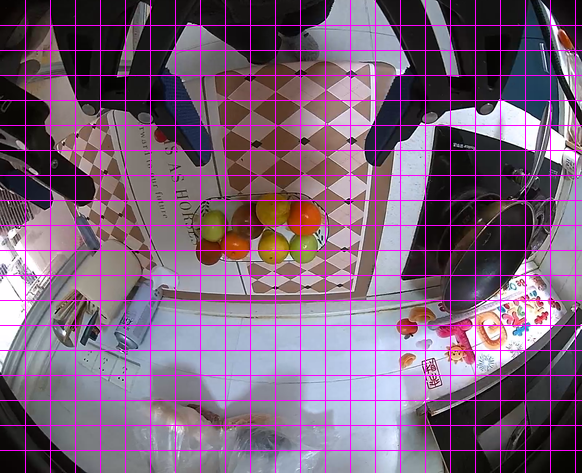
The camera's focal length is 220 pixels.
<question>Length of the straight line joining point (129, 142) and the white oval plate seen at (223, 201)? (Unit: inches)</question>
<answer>9.8 inches.</answer>
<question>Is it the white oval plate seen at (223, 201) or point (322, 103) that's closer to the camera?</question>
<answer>Point (322, 103).</answer>
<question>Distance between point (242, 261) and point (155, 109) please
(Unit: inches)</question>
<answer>16.9 inches.</answer>
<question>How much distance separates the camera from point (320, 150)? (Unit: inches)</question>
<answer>14.6 inches.</answer>
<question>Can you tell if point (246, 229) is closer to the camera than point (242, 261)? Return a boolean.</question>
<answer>True</answer>
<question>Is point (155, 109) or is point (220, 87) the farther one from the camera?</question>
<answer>Point (220, 87).</answer>
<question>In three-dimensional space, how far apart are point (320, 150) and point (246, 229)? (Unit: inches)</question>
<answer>7.4 inches.</answer>
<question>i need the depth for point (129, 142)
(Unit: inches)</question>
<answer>13.9 inches.</answer>
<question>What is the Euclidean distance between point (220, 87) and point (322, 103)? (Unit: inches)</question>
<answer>6.8 inches.</answer>
